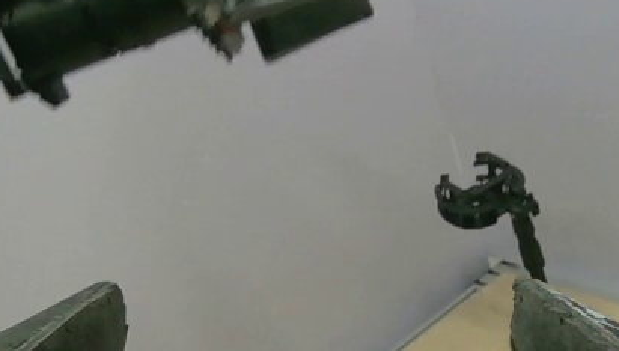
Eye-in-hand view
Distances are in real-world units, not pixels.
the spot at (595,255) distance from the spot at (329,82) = 41.7 cm
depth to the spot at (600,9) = 68.7 cm
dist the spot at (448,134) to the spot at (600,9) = 32.3 cm
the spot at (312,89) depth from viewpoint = 85.1 cm
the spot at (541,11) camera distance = 75.1 cm
